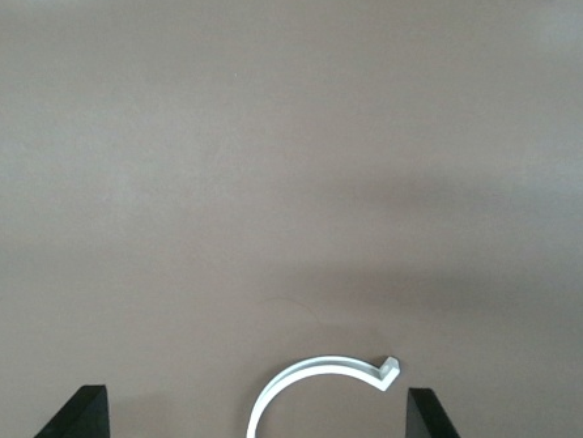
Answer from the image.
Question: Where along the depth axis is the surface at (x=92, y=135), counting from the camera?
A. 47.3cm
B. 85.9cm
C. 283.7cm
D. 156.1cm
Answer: A. 47.3cm

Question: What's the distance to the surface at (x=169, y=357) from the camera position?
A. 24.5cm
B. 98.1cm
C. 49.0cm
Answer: C. 49.0cm

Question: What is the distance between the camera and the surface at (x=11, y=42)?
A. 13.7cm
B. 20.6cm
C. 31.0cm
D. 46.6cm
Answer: D. 46.6cm

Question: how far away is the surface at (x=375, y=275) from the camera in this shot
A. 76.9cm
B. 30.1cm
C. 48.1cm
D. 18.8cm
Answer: C. 48.1cm

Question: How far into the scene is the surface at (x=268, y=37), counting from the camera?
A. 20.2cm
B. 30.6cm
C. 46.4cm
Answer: C. 46.4cm

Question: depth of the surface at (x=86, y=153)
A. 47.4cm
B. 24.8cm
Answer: A. 47.4cm

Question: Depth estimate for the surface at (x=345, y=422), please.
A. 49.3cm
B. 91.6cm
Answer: A. 49.3cm

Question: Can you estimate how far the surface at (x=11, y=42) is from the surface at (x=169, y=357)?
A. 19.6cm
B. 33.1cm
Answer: B. 33.1cm

